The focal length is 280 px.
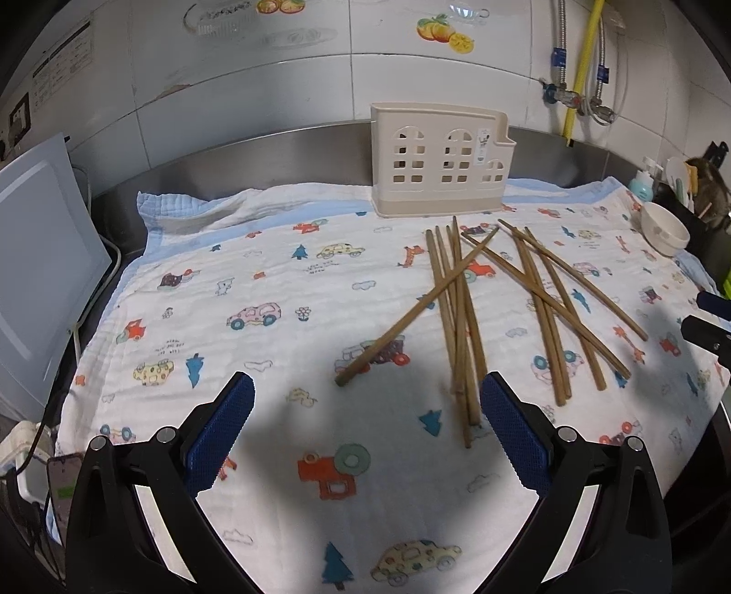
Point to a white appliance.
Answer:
[41, 274]

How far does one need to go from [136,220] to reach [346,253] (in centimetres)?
36.7

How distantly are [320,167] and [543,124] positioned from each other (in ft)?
1.476

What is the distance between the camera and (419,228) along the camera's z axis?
1.095ft

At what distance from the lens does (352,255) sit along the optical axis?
295mm

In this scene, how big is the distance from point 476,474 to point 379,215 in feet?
1.018

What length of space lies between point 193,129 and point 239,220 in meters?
0.166

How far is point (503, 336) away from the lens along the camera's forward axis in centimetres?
21.3

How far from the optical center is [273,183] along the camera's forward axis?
0.369m

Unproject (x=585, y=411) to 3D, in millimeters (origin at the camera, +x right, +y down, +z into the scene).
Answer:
(166, 88, 154)

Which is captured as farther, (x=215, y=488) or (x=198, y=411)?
(x=215, y=488)

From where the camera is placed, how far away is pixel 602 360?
183mm

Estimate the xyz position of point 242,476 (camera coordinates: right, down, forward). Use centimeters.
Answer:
(-7.9, 11.3, 13.8)

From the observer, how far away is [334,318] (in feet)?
0.764

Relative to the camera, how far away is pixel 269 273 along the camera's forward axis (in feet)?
0.915

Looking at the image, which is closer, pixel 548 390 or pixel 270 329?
pixel 548 390

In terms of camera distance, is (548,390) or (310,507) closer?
(310,507)

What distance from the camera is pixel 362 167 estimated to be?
0.384 m
